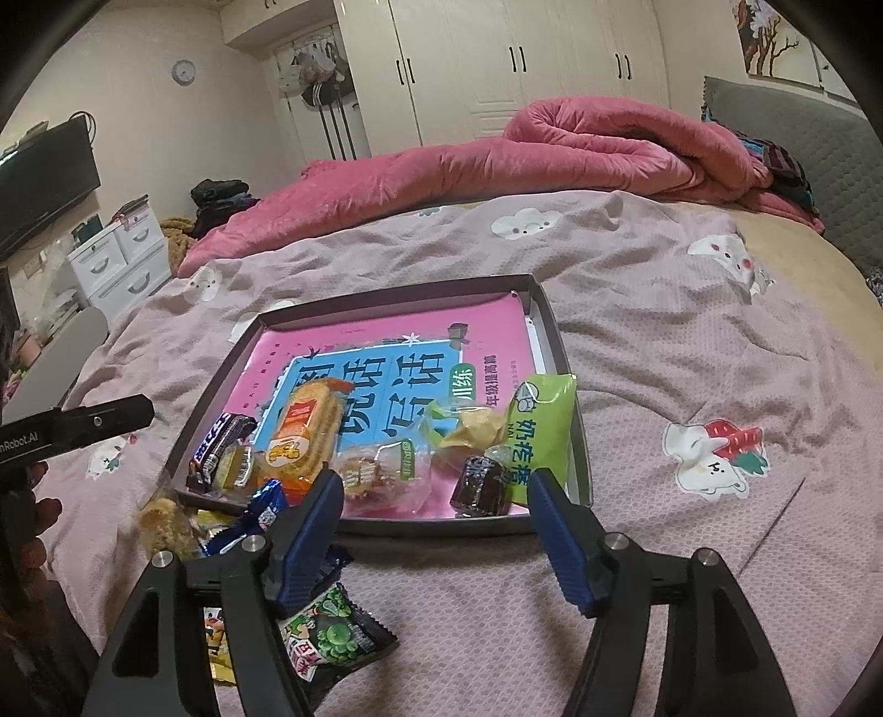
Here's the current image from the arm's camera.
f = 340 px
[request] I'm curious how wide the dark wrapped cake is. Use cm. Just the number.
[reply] 2.7
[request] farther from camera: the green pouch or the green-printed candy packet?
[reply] green pouch
